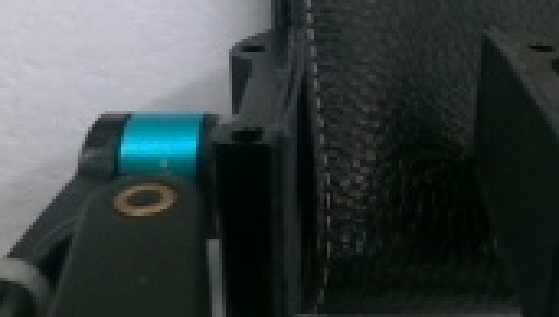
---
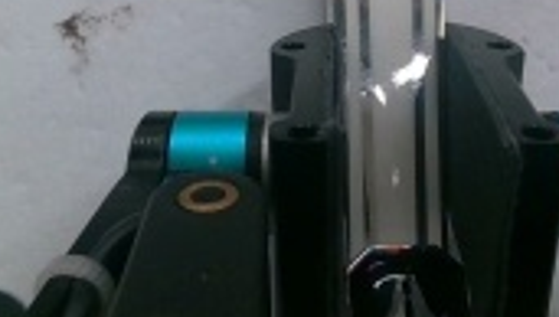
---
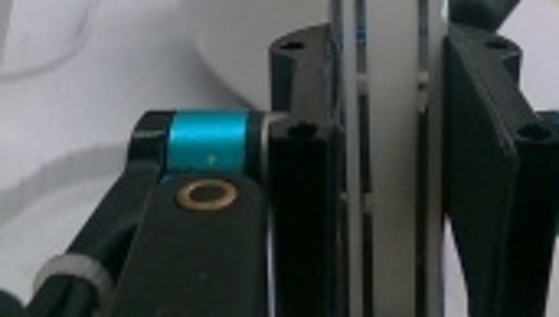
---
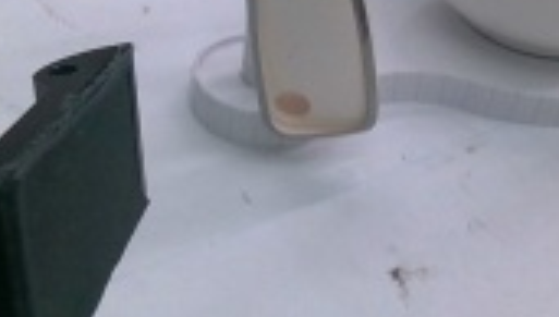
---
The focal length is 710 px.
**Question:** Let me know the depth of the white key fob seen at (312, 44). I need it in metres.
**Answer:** 0.228

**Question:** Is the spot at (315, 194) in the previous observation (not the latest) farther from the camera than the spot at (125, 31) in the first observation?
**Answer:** no

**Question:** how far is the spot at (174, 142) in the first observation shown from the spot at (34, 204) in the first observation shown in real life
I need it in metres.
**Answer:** 0.029

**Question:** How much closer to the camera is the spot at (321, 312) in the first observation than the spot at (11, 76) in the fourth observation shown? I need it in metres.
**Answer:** 0.188

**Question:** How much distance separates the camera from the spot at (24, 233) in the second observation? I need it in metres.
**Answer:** 0.106

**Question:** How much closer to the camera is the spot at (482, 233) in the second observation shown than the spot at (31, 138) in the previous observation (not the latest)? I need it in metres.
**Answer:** 0.165

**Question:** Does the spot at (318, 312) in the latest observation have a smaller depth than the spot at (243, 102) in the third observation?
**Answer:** yes

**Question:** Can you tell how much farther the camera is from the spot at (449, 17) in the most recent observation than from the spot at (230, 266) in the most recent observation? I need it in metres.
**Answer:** 0.108

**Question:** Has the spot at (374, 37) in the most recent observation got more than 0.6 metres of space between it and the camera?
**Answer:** no

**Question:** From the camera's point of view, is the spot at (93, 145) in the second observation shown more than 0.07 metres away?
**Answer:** yes

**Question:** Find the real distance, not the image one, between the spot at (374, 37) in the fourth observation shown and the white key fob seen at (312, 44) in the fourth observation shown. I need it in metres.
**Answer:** 0.090

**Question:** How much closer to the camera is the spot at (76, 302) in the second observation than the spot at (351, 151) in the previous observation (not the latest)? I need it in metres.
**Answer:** 0.024

